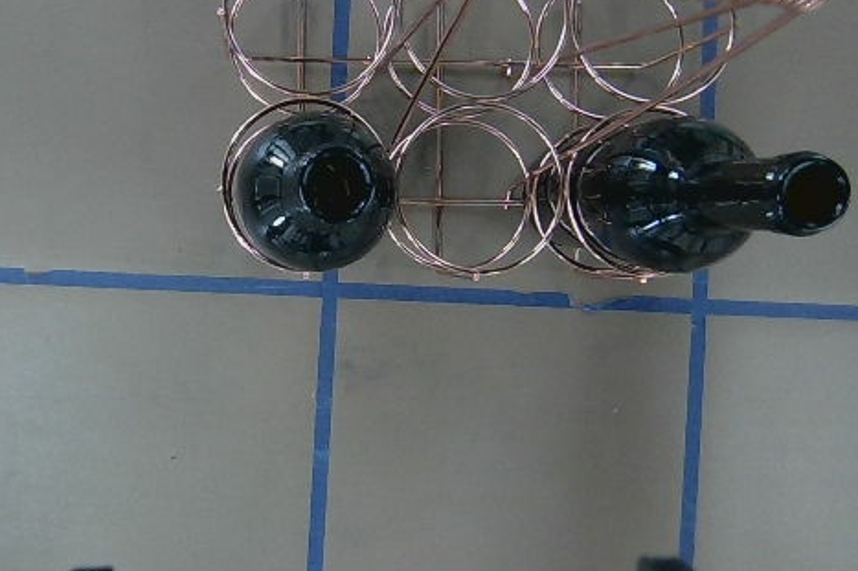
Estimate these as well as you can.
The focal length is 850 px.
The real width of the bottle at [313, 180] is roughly 0.070 meters.
